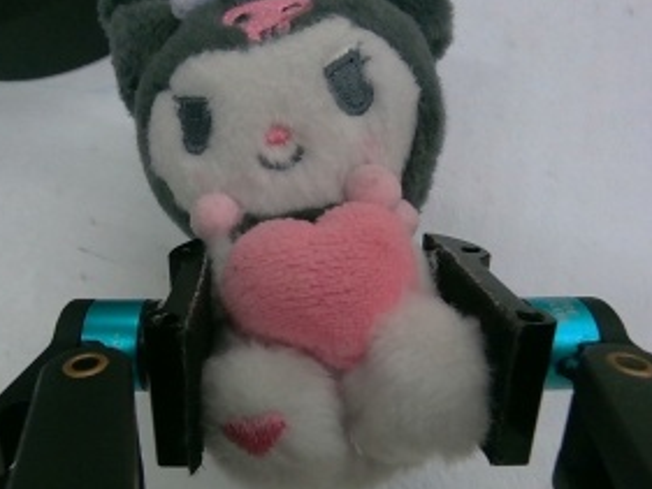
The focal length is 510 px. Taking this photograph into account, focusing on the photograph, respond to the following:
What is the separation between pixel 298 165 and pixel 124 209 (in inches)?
4.86

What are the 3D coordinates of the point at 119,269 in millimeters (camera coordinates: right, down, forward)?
(-72, 9, 168)

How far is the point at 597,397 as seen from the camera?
0.07 meters

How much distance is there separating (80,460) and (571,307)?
7.5cm

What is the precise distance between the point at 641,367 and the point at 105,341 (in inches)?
3.00

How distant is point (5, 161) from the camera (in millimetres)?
188

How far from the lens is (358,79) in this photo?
75mm

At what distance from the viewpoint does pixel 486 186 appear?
175 millimetres

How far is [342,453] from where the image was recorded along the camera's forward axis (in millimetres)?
69

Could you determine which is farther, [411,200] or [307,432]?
[411,200]

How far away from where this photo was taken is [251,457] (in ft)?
0.23

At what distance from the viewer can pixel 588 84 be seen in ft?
0.62

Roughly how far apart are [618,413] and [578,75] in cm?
16.2

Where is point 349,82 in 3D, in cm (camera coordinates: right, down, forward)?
(0.3, -2.4, 7.5)

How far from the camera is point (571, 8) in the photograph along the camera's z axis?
0.670ft

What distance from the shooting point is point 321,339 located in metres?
0.07

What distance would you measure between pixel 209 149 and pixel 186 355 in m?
0.03

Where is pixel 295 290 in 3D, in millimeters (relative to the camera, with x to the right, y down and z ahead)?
(-4, 6, 67)

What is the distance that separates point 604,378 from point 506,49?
0.16 meters
